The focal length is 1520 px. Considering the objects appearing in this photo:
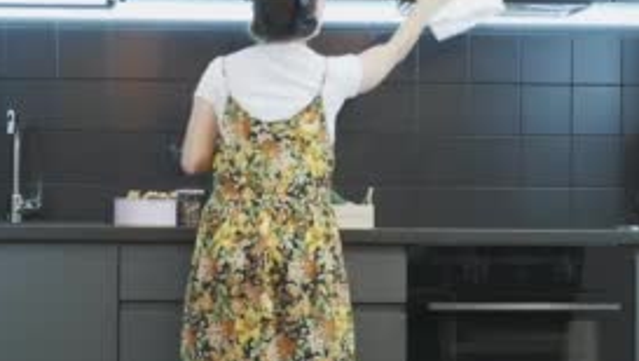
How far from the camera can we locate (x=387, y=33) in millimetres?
4496

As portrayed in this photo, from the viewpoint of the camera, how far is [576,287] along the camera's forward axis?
3.92 metres

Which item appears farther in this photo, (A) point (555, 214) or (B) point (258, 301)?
(A) point (555, 214)

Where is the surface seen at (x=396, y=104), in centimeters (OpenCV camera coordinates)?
(23, -22, 452)

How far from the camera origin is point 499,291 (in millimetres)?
3894

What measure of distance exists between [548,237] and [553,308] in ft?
0.67

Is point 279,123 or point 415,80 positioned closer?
point 279,123

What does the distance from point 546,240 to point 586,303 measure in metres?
0.22

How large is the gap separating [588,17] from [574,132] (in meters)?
0.34

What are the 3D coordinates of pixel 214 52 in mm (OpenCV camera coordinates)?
(-308, -372, 4431)

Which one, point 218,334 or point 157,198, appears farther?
point 157,198

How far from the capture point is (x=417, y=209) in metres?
4.49

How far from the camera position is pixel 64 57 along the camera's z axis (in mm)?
4408

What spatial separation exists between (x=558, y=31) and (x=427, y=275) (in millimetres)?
1074

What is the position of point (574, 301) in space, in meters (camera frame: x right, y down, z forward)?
(0.65, 0.31, 3.93)

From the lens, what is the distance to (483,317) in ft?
12.8

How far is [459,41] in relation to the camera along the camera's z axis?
454 centimetres

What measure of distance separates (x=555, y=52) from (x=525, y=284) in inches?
37.1

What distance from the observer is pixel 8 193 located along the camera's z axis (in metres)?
4.36

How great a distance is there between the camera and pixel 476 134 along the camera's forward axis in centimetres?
454

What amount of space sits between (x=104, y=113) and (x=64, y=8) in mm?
328
